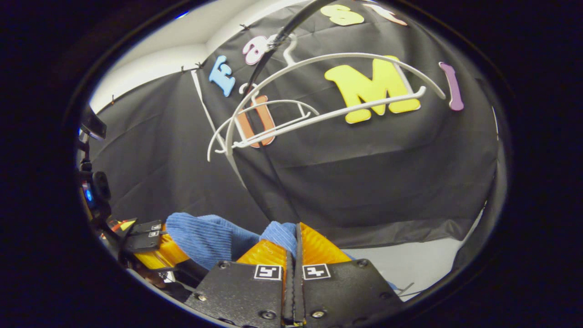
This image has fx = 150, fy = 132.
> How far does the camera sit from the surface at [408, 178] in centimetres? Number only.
63.8
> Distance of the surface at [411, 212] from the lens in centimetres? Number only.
73.4
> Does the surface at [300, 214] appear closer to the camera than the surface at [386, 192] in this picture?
No.
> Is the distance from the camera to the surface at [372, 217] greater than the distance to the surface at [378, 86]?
Yes.
